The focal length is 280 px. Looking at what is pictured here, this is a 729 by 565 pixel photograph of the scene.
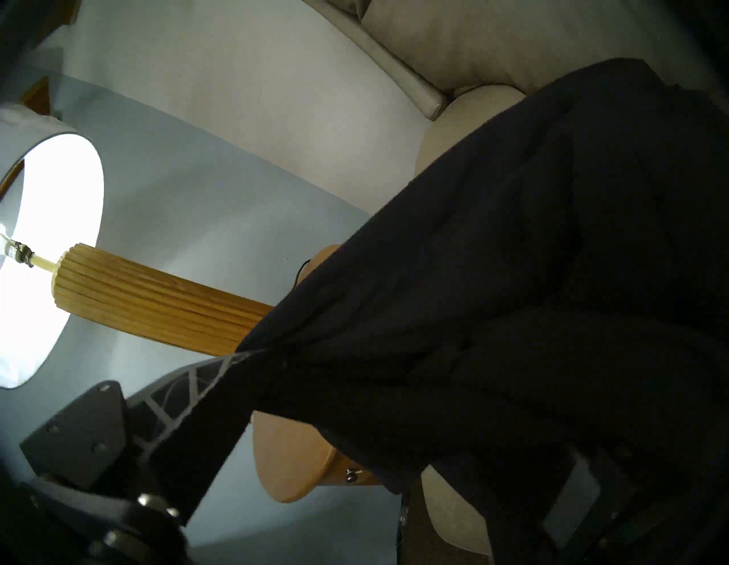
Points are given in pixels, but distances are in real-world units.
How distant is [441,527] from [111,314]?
512 millimetres

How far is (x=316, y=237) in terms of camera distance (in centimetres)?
116.8

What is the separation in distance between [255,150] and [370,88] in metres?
0.545

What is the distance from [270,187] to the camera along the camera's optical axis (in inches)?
44.48

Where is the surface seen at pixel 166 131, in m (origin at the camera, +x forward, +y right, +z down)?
(0.949, -0.751, -0.562)

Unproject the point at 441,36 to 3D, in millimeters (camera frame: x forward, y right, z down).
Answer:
(287, 97, -287)

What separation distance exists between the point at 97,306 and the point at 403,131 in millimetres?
1042

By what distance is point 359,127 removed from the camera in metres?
1.009

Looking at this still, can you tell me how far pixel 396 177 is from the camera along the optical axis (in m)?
1.201

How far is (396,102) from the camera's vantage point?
2.993ft

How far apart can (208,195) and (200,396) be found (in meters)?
1.078

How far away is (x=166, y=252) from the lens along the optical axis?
2.681ft

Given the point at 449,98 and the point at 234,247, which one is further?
the point at 234,247

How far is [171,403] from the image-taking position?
6.8 centimetres

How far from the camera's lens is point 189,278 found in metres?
0.834

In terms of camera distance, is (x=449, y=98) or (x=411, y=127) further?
(x=411, y=127)

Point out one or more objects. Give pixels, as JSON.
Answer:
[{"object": "jacket", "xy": [493, 315]}]

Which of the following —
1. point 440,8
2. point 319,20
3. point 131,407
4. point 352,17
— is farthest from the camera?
point 319,20
